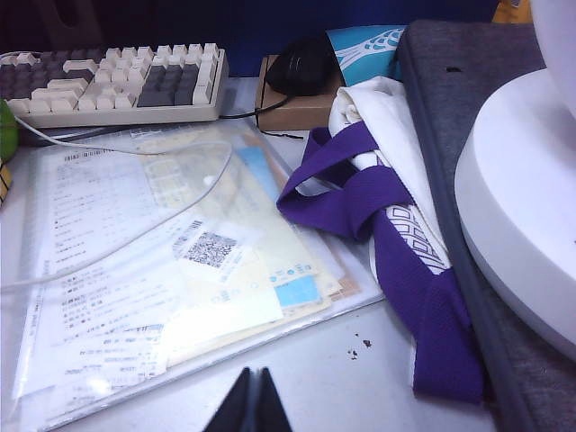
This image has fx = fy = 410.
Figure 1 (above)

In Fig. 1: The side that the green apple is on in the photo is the left.
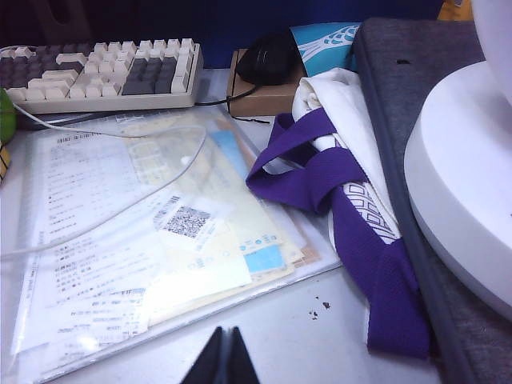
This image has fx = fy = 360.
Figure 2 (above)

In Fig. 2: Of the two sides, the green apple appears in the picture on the left.
